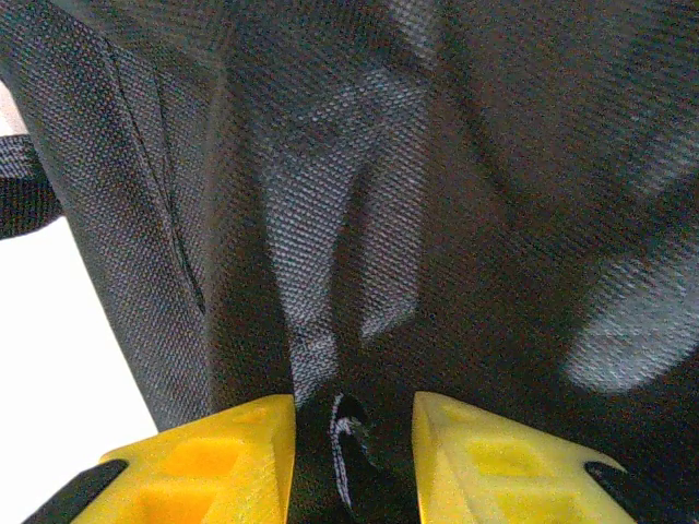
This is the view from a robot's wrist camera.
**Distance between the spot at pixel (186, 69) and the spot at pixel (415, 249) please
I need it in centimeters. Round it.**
6cm

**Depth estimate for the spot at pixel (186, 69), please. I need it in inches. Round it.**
4in

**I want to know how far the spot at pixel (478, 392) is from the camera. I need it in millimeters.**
90mm

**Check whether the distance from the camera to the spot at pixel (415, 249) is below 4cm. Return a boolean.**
false

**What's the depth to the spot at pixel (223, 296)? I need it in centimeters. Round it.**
9cm

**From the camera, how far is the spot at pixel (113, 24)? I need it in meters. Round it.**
0.09m

